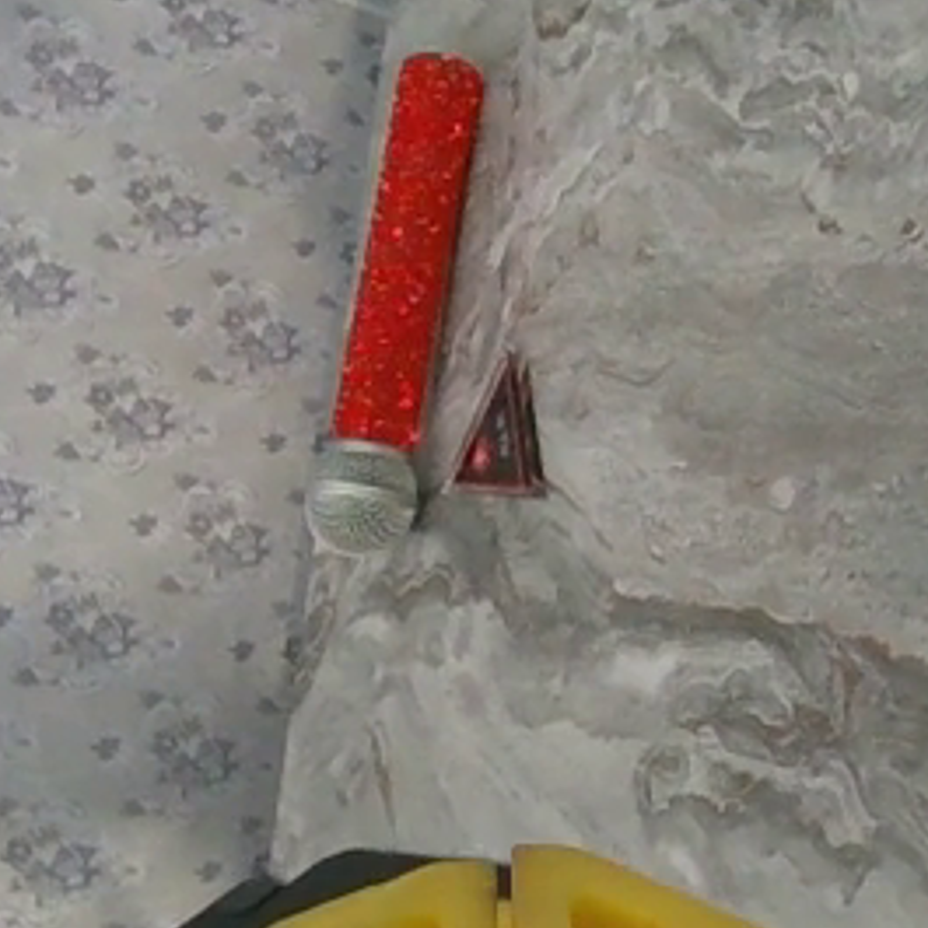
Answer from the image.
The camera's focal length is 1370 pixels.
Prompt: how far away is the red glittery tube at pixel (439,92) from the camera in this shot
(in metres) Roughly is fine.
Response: 0.63 m

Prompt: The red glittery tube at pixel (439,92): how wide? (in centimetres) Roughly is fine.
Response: 4 cm

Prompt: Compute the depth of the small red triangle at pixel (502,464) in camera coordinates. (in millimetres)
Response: 549 mm

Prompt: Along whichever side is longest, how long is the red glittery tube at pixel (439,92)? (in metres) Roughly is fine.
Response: 0.18 m

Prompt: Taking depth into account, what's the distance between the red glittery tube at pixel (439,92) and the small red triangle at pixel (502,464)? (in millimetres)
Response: 189 mm

